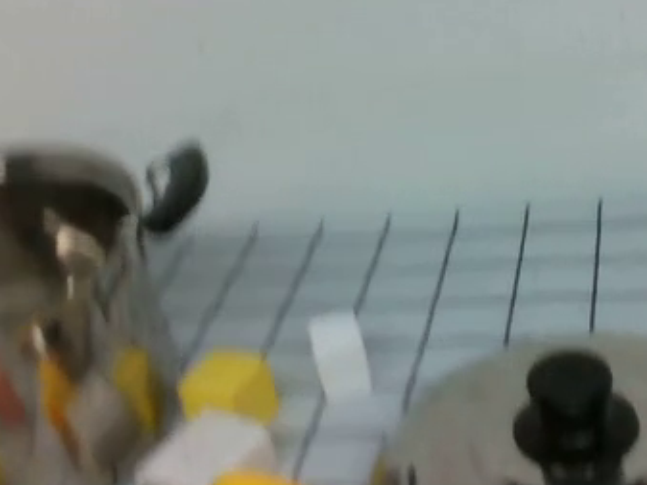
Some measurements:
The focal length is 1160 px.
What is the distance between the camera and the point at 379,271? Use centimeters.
75.2
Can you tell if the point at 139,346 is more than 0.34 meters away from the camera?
yes
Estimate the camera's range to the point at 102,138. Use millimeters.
853
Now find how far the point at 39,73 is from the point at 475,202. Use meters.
0.316
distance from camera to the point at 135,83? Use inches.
32.2
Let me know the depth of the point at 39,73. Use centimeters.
83.1
